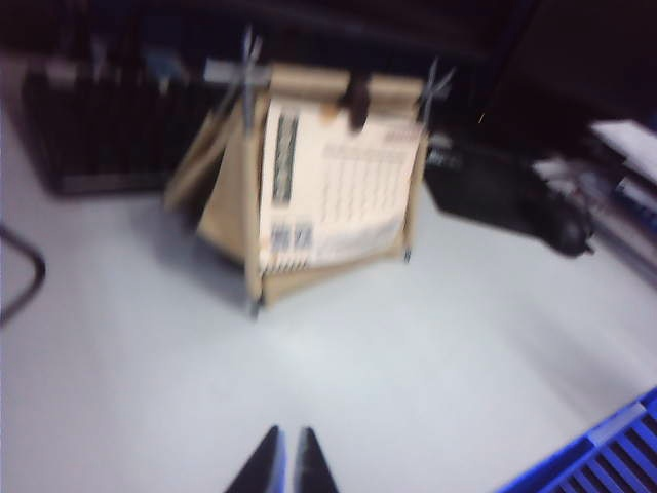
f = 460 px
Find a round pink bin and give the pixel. The camera can't see the round pink bin from here.
Find a calendar and give the pixel. (231,204)
please estimate depth for the point at (355,293)
A rough figure will do. Answer in a sentence. The depth of the point at (355,293) is 0.39 m.
